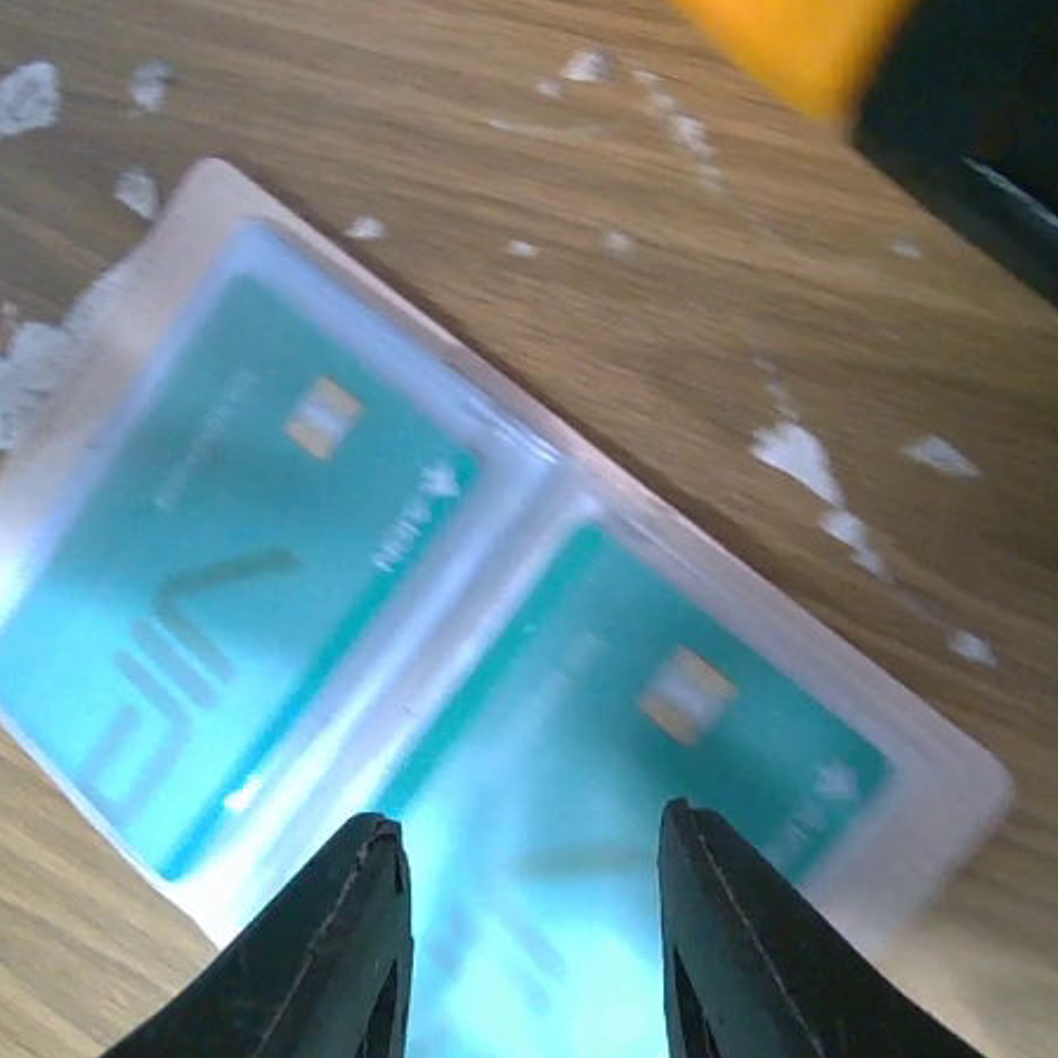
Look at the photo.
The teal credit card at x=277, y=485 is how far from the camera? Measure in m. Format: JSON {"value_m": 0.15}
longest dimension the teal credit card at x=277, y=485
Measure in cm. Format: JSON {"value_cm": 10}
